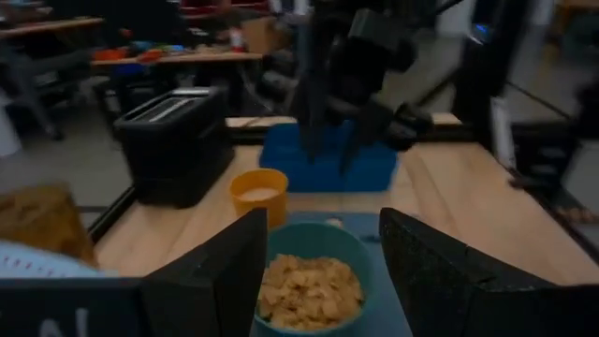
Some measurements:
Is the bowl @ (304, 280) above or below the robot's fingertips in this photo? In the photo, the bowl @ (304, 280) is below the robot's fingertips.
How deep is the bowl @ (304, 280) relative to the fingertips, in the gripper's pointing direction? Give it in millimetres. Looks like 178 mm.
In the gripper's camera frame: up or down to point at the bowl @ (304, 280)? Down, in the camera frame.
